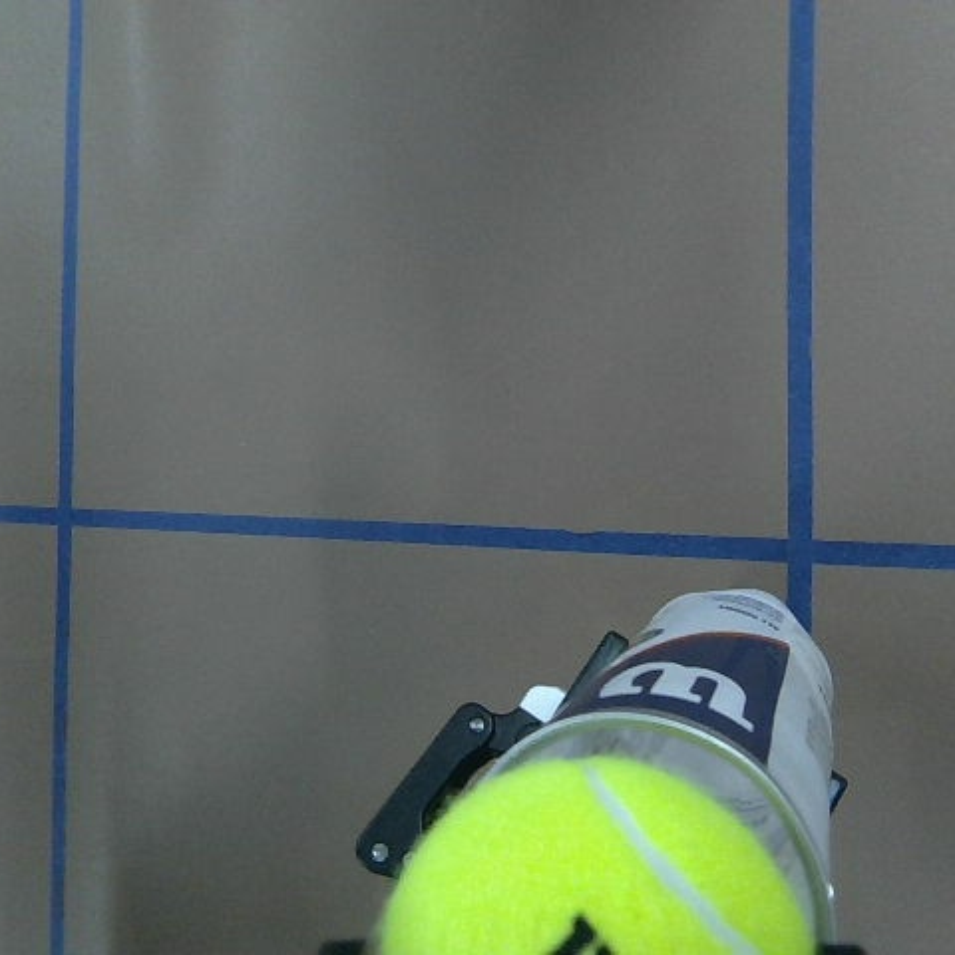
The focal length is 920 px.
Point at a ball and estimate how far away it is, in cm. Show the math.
Location: (599, 854)
Endpoints: (412, 855), (768, 855)
Apparent size = 768 - 412 = 356 px
Physical size ~ 5.1 cm
Distance from the camera = focal length * physical size / apparent size = 920 * 5.1 / 356 = 13.2 cm
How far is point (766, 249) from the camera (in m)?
0.392
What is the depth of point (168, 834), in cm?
50.0
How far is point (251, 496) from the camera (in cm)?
48.2
